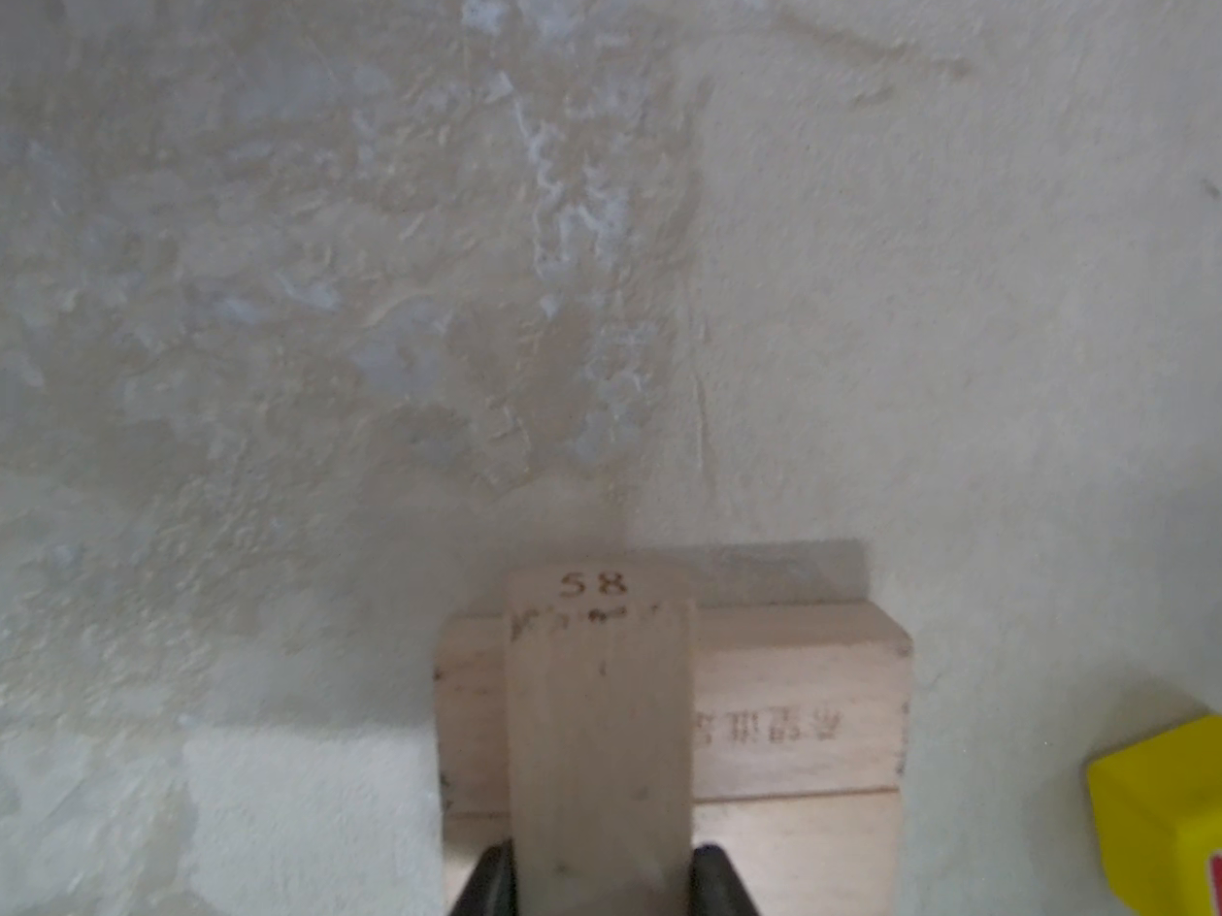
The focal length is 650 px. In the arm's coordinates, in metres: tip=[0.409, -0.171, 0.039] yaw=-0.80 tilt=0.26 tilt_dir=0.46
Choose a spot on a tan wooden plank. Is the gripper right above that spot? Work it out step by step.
Tan wooden plank: at (600, 622)
Going straight down, the gripper lands at: (600, 823)
Offset right in the image ≈ 0.000 m
Offset up in the image ≈ 0.033 m
Image right, in the arm's axes = (cos(yaw), sin(yaw)) = (cos(-0.80), sin(-0.80)) = (0.697, -0.717)
Image up, in the arm's axes = (-sin(yaw), cos(yaw)) = (0.717, 0.697)
Move = offset right · image right + offset up · image up = 0.000 · (0.697, -0.717) + 0.033 · (0.717, 0.697) = (0.024, 0.023) m
New position = tip + move = (0.409, -0.171) + (0.024, 0.023) = (0.433, -0.148) m
Length of the move = √(0.024² + 0.023²) = 0.033 m
Lined up (within 0.02 m)? 0.033 ≥ 0.02, so no
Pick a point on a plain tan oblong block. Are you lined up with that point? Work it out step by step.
Plain tan oblong block: at (813, 848)
Going straight down, the gripper lands at: (600, 823)
Offset right in the image ≈ 0.036 m
Offset up in the image ≈ -0.014 m
Image right, in the arm's axes = (cos(yaw), sin(yaw)) = (cos(-0.80), sin(-0.80)) = (0.697, -0.717)
Image up, in the arm's axes = (-sin(yaw), cos(yaw)) = (0.717, 0.697)
Move = offset right · image right + offset up · image up = 0.036 · (0.697, -0.717) + (-0.014) · (0.717, 0.697) = (0.015, -0.036) m
New position = tip + move = (0.409, -0.171) + (0.015, -0.036) = (0.424, -0.207) m
Length of the move = √(0.015² + (-0.036)²) = 0.039 m
Lined up (within 0.02 m)? 0.039 ≥ 0.02, so no
